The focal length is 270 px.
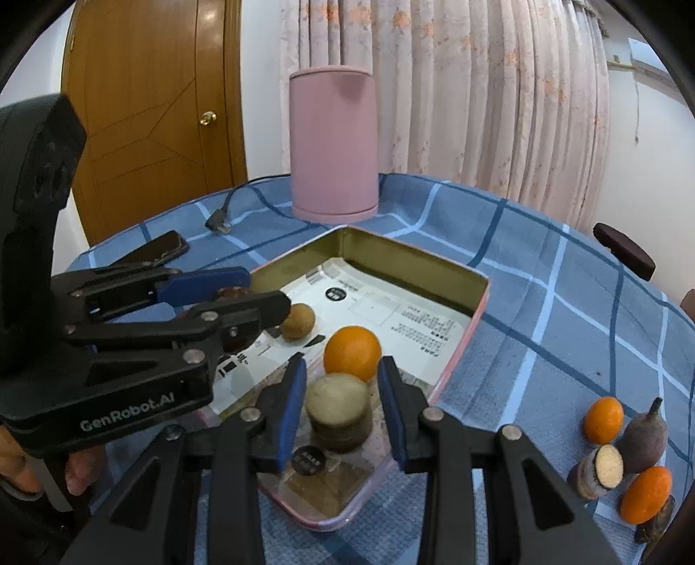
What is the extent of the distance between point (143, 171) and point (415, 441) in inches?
46.16

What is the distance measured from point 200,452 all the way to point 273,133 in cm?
109.2

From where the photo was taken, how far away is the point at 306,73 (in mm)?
248

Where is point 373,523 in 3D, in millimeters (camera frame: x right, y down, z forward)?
(17, 113, 97)

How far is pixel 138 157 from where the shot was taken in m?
0.703

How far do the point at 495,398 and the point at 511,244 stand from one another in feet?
0.755

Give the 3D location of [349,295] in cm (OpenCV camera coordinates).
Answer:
(1.0, -0.2, 23.9)

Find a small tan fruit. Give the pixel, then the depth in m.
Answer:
(297,321), 0.185 m

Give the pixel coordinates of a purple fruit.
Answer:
(643, 438)

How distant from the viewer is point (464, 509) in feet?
0.130

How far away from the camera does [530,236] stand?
281 millimetres

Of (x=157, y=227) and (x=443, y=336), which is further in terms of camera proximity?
(x=157, y=227)

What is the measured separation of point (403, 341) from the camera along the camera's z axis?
0.195m

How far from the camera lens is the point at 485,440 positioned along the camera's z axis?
0.065 metres

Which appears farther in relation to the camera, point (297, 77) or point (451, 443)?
point (297, 77)

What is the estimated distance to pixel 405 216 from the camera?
15.16 inches

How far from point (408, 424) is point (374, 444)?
73mm

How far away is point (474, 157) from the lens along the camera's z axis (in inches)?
40.51

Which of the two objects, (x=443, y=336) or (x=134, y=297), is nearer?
(x=134, y=297)
